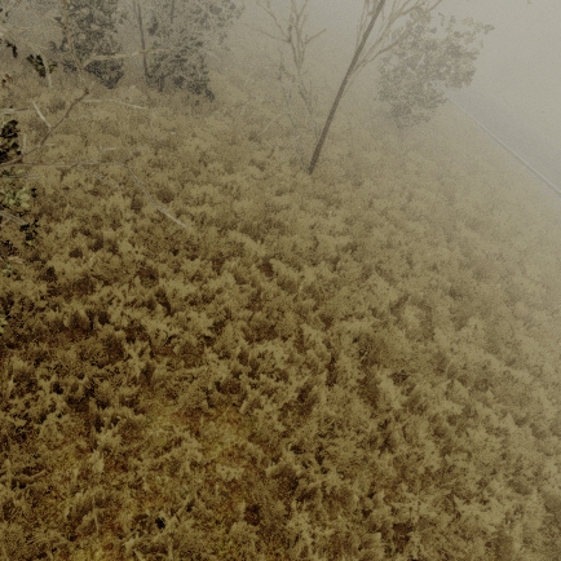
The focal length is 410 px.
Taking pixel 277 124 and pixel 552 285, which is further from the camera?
pixel 277 124

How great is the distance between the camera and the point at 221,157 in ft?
33.7

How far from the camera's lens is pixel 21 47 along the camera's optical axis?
11.1 m

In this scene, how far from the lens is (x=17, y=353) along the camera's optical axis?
210 inches

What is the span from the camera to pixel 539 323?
957 cm

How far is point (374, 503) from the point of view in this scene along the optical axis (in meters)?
5.37

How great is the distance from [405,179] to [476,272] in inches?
165

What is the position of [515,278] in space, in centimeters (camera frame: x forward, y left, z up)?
(1044, -606, 7)

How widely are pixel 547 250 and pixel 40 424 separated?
1362cm

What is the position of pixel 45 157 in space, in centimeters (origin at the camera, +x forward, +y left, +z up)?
(804, 449, 239)

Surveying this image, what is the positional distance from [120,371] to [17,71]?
911 cm

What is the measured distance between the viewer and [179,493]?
15.9 feet

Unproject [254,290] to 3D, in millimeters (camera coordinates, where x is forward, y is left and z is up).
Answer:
(7405, 460, -158)

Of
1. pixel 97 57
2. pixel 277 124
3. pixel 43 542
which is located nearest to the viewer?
pixel 97 57

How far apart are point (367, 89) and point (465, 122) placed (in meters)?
7.69

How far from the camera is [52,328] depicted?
19.0 feet

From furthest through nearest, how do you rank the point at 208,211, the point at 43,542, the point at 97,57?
the point at 208,211
the point at 43,542
the point at 97,57

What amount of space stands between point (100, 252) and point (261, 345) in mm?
2987

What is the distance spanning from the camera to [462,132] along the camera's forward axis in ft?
69.0

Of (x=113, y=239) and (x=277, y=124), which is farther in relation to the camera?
(x=277, y=124)

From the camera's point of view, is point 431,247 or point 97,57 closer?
point 97,57

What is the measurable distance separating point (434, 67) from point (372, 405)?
14.7 meters

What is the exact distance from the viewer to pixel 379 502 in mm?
5302
